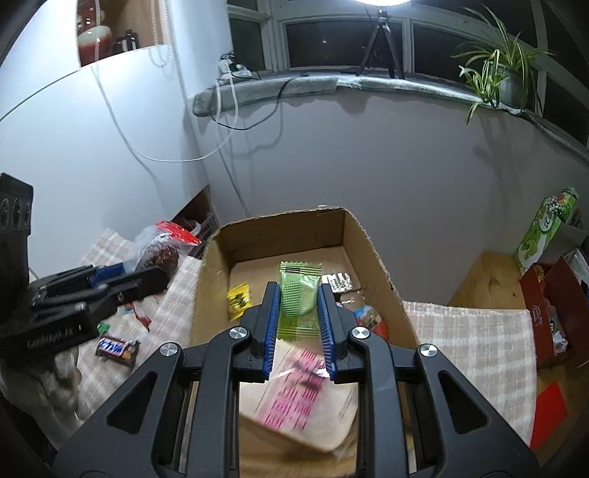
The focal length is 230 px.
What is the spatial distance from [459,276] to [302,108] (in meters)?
0.730

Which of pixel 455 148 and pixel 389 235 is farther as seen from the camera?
pixel 389 235

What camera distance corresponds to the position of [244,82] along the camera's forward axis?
492mm

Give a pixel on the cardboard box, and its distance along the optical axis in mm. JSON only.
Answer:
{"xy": [213, 279], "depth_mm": 229}

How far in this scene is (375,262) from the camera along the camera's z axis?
206 mm

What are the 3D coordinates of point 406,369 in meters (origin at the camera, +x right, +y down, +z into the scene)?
(0.040, 0.049, 0.064)

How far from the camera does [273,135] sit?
0.556 metres

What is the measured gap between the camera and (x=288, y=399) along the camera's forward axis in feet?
0.440

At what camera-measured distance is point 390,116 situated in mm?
424

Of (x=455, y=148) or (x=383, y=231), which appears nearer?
(x=455, y=148)

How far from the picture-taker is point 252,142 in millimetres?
590

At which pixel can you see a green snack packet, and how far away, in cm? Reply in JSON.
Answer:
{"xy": [298, 298], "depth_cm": 12.2}

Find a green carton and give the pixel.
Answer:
(544, 231)

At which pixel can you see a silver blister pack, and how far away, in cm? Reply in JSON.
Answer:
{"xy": [340, 281], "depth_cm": 25.3}

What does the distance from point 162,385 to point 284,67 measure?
1.371 metres

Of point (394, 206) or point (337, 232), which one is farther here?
point (394, 206)

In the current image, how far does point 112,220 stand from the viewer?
16.31 inches

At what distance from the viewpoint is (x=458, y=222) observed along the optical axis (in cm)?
51.8

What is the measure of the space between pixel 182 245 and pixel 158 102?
561 mm

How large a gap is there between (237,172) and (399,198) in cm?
48.2

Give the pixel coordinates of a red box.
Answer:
(552,305)

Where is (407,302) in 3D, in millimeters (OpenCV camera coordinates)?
(125, 80, 225)

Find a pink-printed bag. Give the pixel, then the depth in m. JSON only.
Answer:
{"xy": [294, 393], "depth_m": 0.138}
